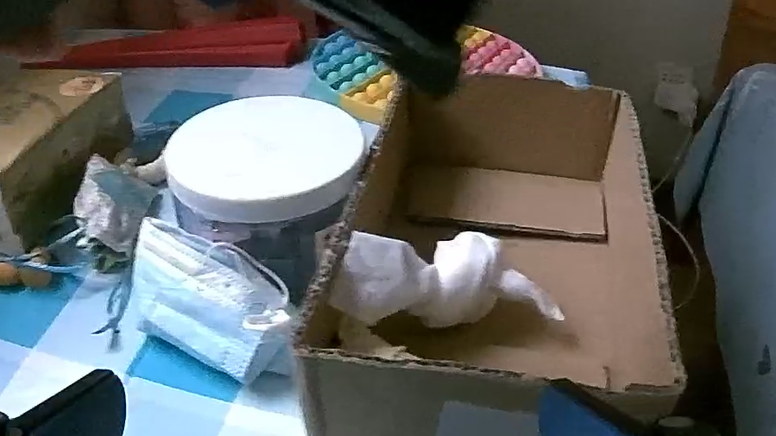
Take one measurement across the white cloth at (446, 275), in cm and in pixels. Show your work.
Real size ≈ 3.8 cm
Edge pixels: (446, 241), (446, 326)
Size in pixels = 326 - 241 = 85 px
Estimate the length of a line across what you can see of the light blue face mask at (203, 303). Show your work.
Real size ≈ 5.0 cm
Edge pixels: (180, 348), (233, 247)
Size in pixels = √((233 - 180)² + (348 - 247)²) = 114 px
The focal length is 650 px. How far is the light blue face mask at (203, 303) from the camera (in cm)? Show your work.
Distance from the camera = focal length × real size / size in pixels = 650 × 5.0 / 114 = 28.5 cm
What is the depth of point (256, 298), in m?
0.27
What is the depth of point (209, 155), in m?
0.29
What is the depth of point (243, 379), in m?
0.26
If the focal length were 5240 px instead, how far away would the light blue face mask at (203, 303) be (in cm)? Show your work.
Distance from the camera = focal length × real size / size in pixels = 5240 × 5.0 / 114 = 229.8 cm
